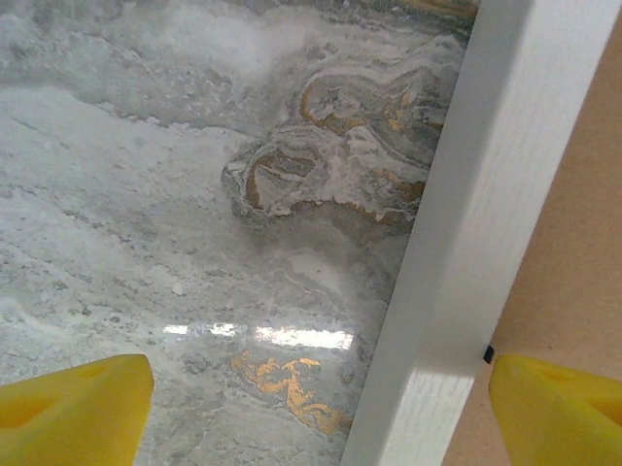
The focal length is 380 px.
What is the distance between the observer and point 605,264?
0.392ft

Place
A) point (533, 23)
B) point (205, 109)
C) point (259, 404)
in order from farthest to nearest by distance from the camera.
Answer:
point (259, 404)
point (205, 109)
point (533, 23)

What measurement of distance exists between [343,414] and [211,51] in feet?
0.38

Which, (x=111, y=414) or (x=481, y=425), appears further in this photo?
(x=481, y=425)

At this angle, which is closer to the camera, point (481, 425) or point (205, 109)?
point (205, 109)

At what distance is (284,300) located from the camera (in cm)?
11.4

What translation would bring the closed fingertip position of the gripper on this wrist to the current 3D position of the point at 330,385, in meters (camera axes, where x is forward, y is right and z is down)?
(0.031, 0.004, 0.015)

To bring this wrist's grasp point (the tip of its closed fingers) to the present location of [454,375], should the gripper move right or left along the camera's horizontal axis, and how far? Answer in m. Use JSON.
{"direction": "right", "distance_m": 0.033}

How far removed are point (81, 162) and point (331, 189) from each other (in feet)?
0.22

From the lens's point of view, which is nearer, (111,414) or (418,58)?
(111,414)

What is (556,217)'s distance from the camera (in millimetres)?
114

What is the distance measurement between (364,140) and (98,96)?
0.224 feet

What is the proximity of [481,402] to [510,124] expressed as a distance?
97 mm

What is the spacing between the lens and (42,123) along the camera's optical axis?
0.10 meters

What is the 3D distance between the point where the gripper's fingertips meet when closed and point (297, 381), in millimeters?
33

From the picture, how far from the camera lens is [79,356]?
4.47 inches

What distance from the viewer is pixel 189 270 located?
0.356ft

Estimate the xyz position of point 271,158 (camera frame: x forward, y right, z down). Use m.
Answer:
(0.102, -0.012, -0.020)

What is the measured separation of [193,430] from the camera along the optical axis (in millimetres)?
125

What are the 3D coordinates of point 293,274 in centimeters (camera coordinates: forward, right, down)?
(11.2, -0.7, 1.2)

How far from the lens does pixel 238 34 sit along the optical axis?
9.3cm

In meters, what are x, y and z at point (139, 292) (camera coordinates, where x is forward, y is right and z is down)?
(0.109, -0.051, 0.017)

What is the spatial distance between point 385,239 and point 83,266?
3.38 inches

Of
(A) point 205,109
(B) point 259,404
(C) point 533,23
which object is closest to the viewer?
(C) point 533,23

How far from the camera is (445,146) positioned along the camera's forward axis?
99mm

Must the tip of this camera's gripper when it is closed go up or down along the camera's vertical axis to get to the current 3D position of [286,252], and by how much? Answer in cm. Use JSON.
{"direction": "up", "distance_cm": 2.9}

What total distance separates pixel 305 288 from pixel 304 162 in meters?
0.04
